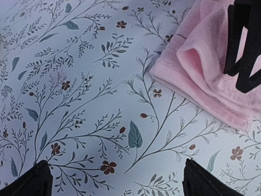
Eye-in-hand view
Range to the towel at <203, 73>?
Roughly 164 mm.
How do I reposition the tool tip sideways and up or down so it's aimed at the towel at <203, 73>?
97 mm right / 33 mm up.
